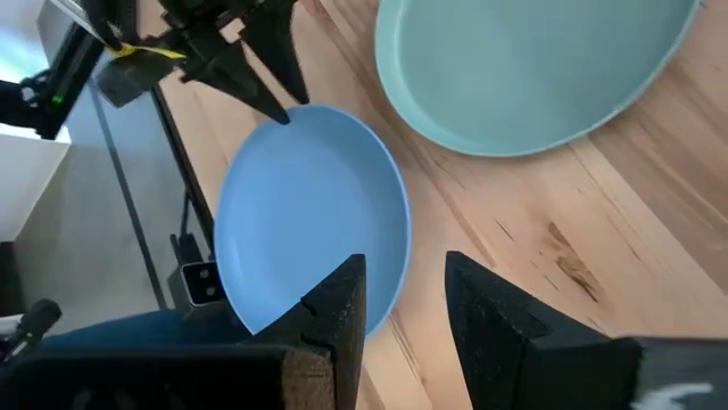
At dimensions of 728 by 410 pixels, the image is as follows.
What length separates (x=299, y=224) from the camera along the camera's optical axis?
0.323 m

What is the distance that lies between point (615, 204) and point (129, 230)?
2.323 metres

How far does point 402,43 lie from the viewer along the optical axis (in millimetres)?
280

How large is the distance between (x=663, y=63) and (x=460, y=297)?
0.187m

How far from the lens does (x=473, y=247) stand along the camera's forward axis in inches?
9.87

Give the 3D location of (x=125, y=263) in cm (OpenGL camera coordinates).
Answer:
(-135.2, -32.1, -201.7)

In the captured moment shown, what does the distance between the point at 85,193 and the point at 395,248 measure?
2.734 metres

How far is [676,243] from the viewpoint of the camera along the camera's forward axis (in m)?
0.195

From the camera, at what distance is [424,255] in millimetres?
268

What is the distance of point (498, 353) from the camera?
0.227 ft

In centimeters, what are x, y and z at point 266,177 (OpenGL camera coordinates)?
(-9.4, 2.6, -33.4)

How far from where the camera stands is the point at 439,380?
0.851ft

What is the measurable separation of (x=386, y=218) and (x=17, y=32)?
3609mm

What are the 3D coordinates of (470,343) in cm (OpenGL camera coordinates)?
(2.2, -3.1, -8.3)

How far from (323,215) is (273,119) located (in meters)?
0.087

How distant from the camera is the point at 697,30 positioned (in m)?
0.194

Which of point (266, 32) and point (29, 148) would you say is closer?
point (266, 32)

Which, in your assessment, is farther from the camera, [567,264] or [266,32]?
[266,32]

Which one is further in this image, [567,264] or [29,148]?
[29,148]

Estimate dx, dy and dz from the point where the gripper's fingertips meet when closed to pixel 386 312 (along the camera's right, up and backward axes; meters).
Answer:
(0.000, -0.053, -0.136)

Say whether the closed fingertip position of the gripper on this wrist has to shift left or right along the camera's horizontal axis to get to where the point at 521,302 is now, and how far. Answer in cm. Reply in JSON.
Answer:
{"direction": "right", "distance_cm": 1.9}

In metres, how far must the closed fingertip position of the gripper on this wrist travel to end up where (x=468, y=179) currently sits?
0.160

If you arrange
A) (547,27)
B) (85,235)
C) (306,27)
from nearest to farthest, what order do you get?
1. (547,27)
2. (306,27)
3. (85,235)

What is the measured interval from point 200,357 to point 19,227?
389.0 centimetres

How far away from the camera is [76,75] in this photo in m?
0.552

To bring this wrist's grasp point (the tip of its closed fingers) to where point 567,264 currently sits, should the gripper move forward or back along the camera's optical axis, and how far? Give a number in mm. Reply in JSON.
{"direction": "forward", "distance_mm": 112}

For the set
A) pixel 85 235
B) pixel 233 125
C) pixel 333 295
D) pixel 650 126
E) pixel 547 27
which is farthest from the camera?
pixel 85 235
